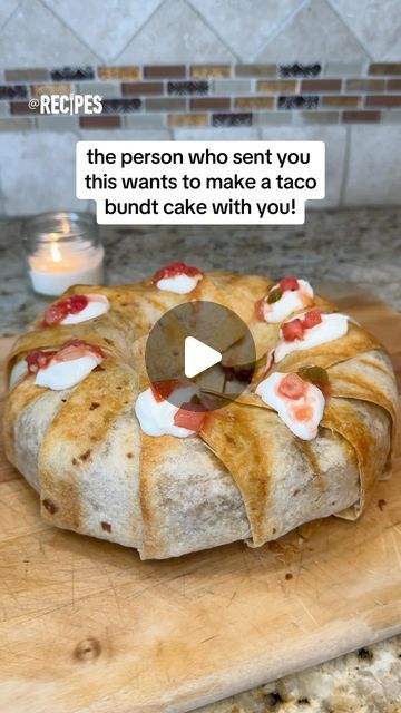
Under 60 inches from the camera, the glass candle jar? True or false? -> True.
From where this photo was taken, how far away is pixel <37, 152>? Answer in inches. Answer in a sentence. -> Pixel <37, 152> sits 43.4 inches from the camera.
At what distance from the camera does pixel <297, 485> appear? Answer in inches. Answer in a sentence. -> The camera is separated from pixel <297, 485> by 28.6 inches.
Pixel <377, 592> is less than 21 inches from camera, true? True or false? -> False.
